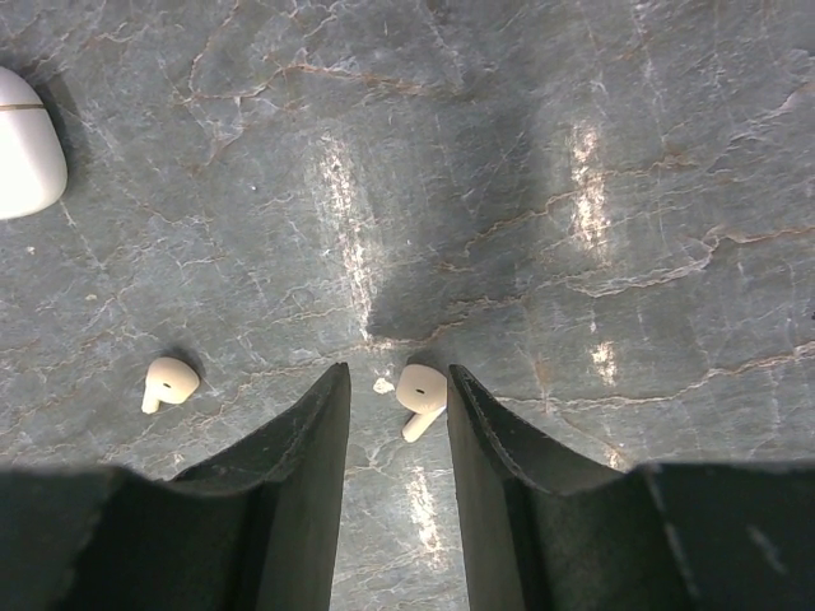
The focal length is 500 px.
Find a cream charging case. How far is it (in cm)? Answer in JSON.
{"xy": [32, 159], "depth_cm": 14.5}
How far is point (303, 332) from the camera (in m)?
0.17
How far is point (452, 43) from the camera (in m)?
0.13
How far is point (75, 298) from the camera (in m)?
0.18
